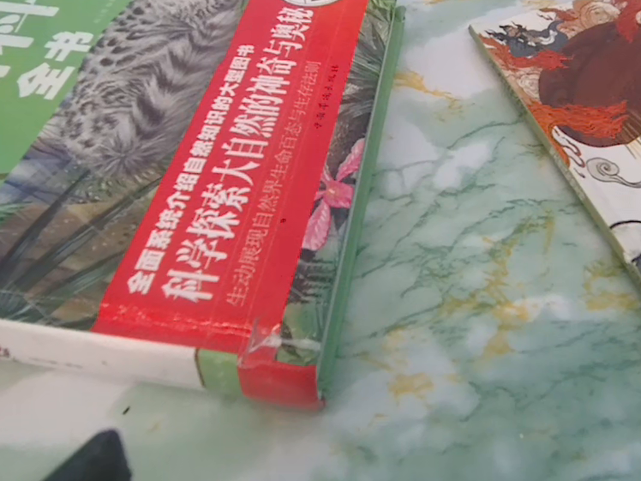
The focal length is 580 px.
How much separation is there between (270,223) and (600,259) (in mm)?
111

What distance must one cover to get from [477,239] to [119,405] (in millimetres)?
119

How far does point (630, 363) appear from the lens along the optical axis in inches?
6.72

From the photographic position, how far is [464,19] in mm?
263

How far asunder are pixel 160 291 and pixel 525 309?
11.0 cm

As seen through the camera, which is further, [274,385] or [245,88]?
[245,88]

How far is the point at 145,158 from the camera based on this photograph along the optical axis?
0.187 m

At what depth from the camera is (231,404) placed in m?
0.175

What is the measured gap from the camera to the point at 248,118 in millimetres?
194

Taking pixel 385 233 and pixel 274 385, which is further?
pixel 385 233

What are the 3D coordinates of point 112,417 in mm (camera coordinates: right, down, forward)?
(-56, 43, 176)

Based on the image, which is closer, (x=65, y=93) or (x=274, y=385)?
(x=274, y=385)

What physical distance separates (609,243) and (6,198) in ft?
0.630

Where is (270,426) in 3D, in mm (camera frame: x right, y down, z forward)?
(-12, 46, 171)

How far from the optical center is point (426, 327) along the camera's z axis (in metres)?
0.182

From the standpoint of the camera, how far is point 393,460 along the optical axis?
6.46 inches

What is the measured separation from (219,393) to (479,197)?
0.346 ft

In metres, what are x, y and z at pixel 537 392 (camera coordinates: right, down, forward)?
(0.064, 0.040, 0.169)

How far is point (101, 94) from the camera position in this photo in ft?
0.665

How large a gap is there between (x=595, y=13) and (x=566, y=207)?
101 millimetres

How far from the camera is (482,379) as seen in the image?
173 millimetres
